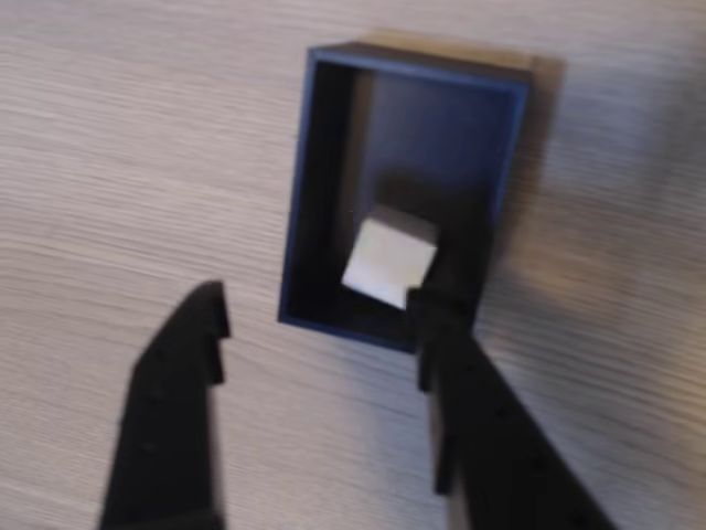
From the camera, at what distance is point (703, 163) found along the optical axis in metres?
0.11

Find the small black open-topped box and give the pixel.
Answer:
(330, 177)
